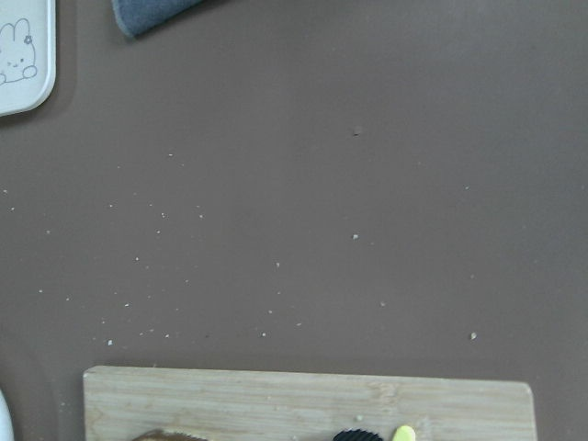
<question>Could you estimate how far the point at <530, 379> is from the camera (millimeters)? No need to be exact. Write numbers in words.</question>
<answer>two hundred sixty-six millimetres</answer>
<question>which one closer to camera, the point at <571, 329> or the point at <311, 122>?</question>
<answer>the point at <571, 329></answer>
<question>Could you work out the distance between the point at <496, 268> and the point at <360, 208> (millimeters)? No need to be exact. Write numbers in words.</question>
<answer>ninety-eight millimetres</answer>
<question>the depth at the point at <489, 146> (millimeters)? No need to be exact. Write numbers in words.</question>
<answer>two hundred eighty-one millimetres</answer>
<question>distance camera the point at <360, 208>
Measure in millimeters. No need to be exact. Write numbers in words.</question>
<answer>three hundred six millimetres</answer>
